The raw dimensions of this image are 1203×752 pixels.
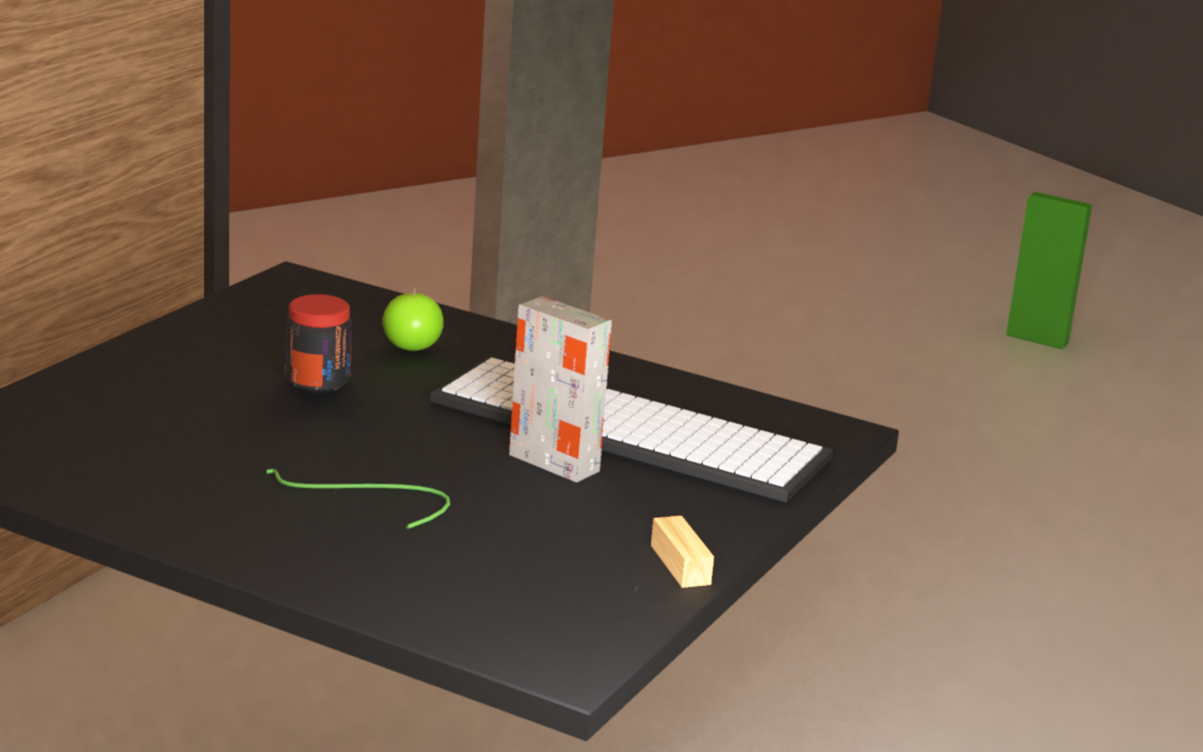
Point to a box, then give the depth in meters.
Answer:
[559,387], 2.205 meters

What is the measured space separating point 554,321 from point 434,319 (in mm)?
347

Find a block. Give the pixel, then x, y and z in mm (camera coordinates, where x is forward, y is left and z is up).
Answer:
[681, 551], at (2037, -77, -168)

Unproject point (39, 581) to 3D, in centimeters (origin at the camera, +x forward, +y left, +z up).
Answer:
(331.1, 87.5, -32.0)

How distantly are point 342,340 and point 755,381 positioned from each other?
6.845ft

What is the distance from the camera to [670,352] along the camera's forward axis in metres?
4.479

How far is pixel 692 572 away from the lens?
203.1 centimetres

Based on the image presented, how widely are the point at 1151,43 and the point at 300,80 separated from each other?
2.270 m

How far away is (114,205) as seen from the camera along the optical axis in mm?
3244

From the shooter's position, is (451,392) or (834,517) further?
(834,517)

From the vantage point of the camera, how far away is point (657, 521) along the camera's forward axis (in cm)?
209.2

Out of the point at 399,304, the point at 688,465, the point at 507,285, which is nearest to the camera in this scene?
the point at 688,465

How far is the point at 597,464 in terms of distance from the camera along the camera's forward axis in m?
2.248

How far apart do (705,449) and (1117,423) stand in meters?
2.226

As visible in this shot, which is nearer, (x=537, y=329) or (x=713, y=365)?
(x=537, y=329)

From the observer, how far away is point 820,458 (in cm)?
229.5

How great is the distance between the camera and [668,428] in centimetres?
233.3

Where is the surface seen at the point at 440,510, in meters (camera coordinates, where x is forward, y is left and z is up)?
(2.136, 0.162, -0.136)

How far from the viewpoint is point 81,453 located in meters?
2.205
